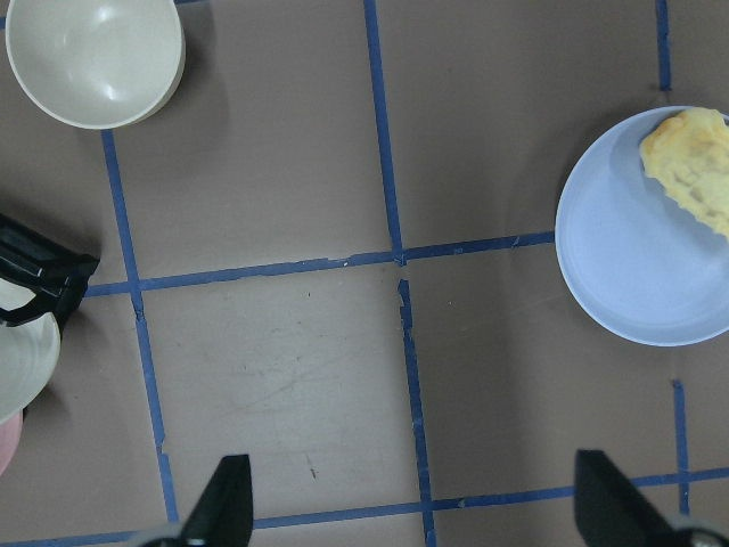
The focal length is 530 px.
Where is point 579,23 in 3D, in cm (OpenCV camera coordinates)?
(17.8, -21.2, 44.7)

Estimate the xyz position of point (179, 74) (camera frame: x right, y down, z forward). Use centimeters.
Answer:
(-15.5, -16.2, 43.0)

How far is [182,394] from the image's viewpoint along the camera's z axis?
0.490 meters

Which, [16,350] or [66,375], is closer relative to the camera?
[16,350]

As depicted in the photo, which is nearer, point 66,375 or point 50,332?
point 50,332

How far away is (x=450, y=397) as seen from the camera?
487 mm

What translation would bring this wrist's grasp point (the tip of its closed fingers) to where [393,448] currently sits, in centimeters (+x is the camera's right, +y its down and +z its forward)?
(1.1, 10.6, 33.3)

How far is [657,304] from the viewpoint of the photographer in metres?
0.472

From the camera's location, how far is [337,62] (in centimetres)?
45.2

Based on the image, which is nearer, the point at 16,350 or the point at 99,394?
the point at 16,350

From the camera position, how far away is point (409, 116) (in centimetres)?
45.7

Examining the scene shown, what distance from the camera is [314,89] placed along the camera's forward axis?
0.456m

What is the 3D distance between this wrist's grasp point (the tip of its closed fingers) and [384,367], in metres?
0.325

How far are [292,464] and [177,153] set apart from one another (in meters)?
0.304

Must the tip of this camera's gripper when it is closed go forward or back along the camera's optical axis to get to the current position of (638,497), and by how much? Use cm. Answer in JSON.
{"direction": "back", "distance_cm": 4.1}

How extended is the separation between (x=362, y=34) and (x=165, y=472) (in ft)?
1.437

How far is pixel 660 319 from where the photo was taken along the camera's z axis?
47.2cm

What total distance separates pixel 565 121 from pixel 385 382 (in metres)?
0.281

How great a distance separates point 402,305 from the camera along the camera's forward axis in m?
0.477

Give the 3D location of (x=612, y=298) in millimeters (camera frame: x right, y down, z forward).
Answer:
(217, 23, 472)

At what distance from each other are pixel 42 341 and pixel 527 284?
0.427m

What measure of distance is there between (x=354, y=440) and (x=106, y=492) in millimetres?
244

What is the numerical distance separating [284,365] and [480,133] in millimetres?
272

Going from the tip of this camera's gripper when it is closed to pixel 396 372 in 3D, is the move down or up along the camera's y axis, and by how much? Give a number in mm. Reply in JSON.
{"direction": "down", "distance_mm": 33}

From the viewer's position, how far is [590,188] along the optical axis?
459 mm
